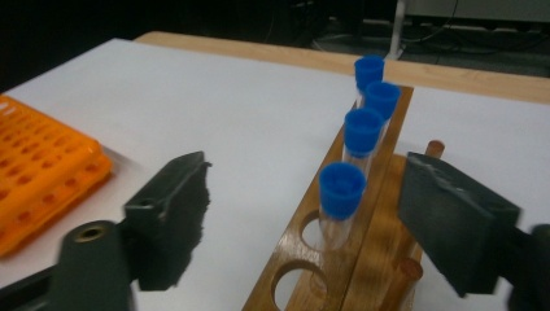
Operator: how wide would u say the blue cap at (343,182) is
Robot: 1.5 centimeters
